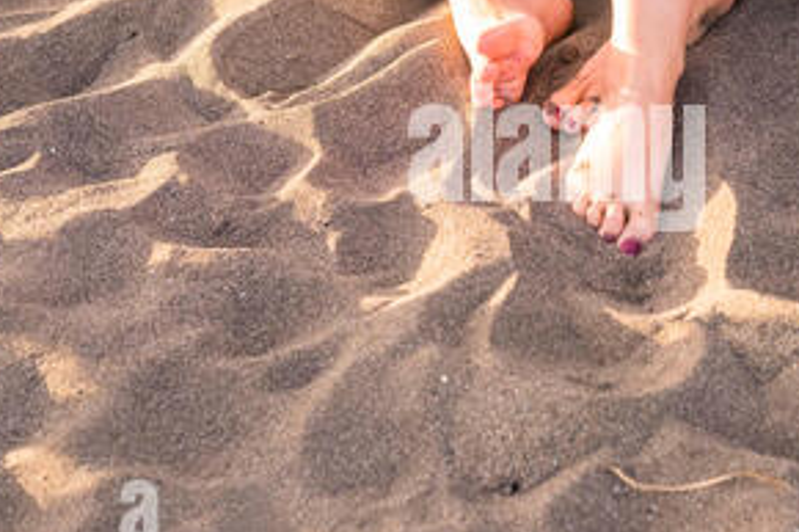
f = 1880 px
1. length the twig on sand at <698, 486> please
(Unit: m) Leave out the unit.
0.14
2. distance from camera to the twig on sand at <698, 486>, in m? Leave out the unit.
1.65
